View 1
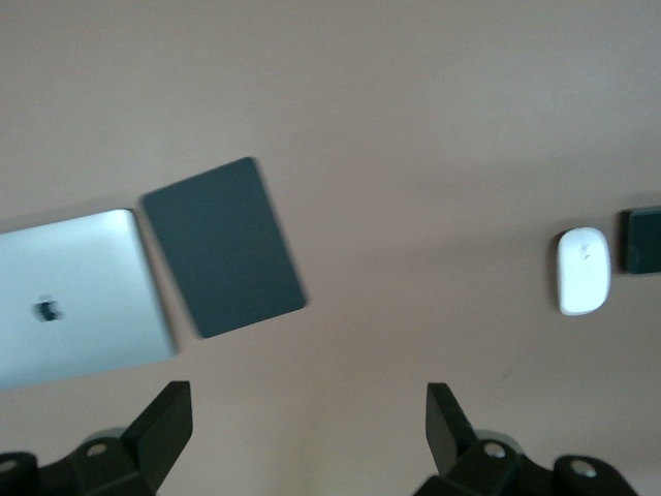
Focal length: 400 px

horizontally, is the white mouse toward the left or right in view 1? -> right
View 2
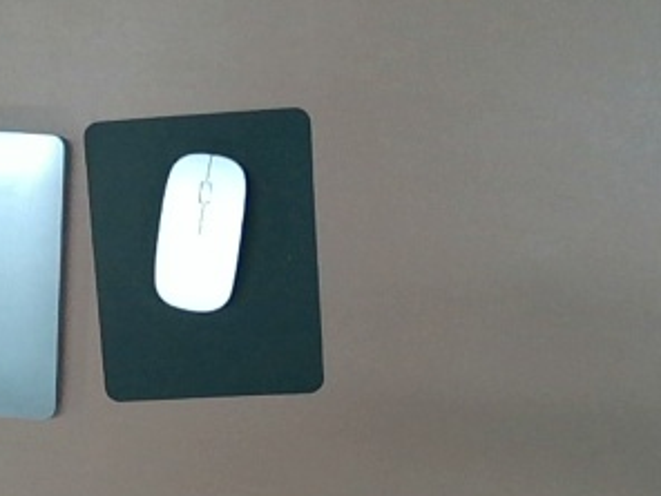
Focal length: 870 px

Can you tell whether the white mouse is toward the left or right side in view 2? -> left
